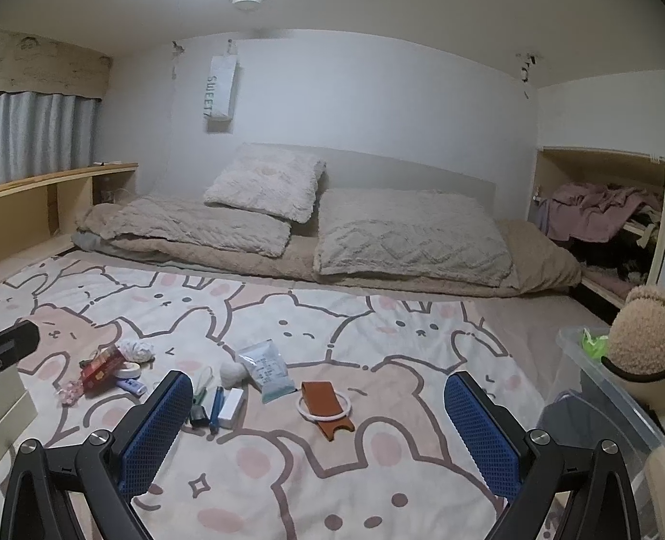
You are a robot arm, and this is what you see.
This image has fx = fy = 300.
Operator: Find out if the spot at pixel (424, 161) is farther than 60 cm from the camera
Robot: yes
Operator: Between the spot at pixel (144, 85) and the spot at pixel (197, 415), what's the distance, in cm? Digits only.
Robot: 150.6
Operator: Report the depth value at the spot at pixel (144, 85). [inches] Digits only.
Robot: 40.6
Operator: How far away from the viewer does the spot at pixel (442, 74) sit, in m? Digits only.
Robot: 1.052
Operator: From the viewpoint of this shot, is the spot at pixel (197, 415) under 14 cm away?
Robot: no
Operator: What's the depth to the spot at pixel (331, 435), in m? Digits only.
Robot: 0.355
